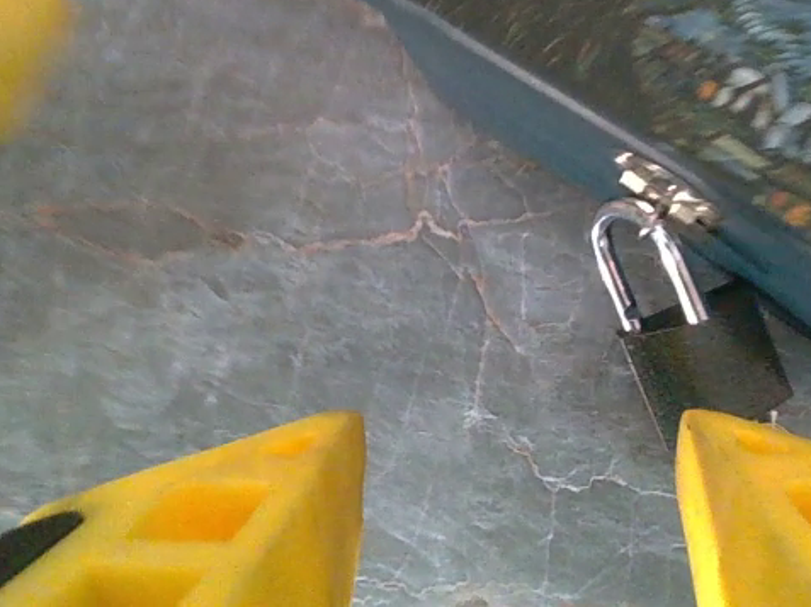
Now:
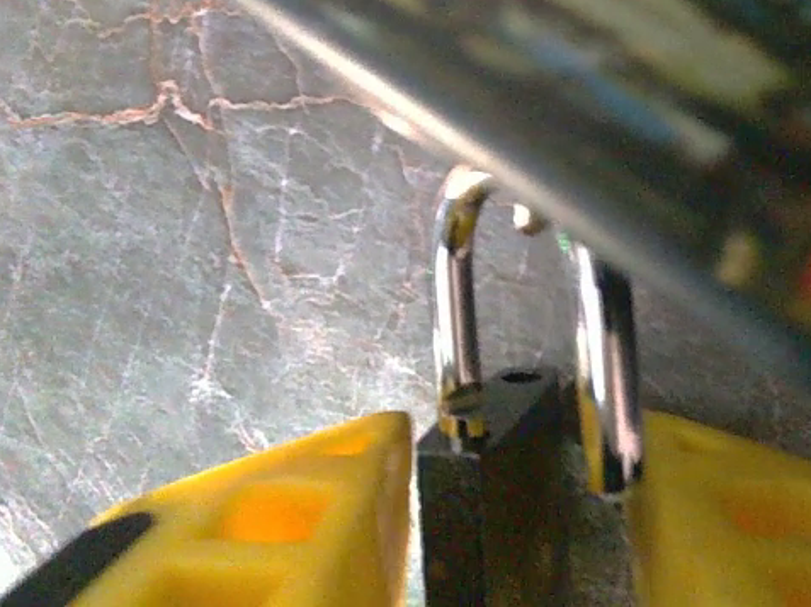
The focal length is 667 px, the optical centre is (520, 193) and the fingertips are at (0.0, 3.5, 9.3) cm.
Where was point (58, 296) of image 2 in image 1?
[339, 371]
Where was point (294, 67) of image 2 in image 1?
[521, 195]
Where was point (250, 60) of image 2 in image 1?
[486, 194]
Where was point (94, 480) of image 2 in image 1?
[384, 505]
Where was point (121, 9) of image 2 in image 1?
[379, 168]
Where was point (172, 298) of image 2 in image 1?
[441, 357]
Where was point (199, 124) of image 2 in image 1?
[452, 238]
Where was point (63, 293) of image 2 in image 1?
[343, 368]
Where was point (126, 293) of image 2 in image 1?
[400, 359]
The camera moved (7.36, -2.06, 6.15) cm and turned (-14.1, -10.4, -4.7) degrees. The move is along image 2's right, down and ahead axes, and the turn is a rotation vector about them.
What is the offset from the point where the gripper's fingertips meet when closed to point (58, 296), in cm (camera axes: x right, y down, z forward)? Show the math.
Match in image 1: (339, 371)
Lens distortion: small
With the camera's turn undone = (339, 371) rotated by (14.1, 10.4, 4.7) degrees = (462, 190)
Shift in x = 462 - 58 = 404 px
Pixels from centre = 462 - 520 = -58 px
Depth = (focal length * move right - pixels from centre * move ahead) / shift = (667 * 7.36 - (-58) * 6.15) / 404 = (4909.12 - (-356.7)) / 404 = 5265.82 / 404 = 13.0 cm
Right of the camera = (x - centre x) * depth / focal length = (58 - 520) * 13.0 / 667 = -9.0 cm
Down from the camera = (y - centre y) * depth / focal length = (296 - 193) * 13.0 / 667 = 2.0 cm
From the fingertips = (right, down, depth) - fingertips = (-9.0, 2.0, 13.0) - (0.0, 3.5, 9.3) = (-9.0, -1.5, 3.7) cm
Is that point where the fingertips would close? no
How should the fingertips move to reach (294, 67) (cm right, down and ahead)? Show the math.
Match in image 1: (521, 195)
Lens distortion: small
With the camera's turn undone = (521, 195) rotated by (14.1, 10.4, 4.7) degrees = (653, 31)
Shift in x = 653 - 294 = 359 px
Pixels from centre = 653 - 520 = 133 px
Depth = (focal length * move right - pixels from centre * move ahead) / shift = (667 * 7.36 - 133 * 6.15) / 359 = (4909.12 - 817.95) / 359 = 4091.17 / 359 = 11.4 cm
Right of the camera = (x - centre x) * depth / focal length = (294 - 520) * 11.4 / 667 = -3.9 cm
Down from the camera = (y - centre y) * depth / focal length = (67 - 193) * 11.4 / 667 = -2.2 cm
From the fingertips = (right, down, depth) - fingertips = (-3.9, -2.2, 11.4) - (0.0, 3.5, 9.3) = (-3.9, -5.7, 2.1) cm
Is that point where the fingertips would close? no
